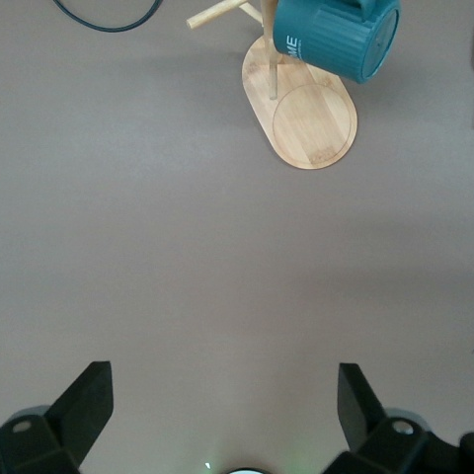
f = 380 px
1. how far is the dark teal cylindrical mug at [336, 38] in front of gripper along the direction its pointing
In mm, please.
205 mm
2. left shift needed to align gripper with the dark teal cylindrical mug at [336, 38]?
No
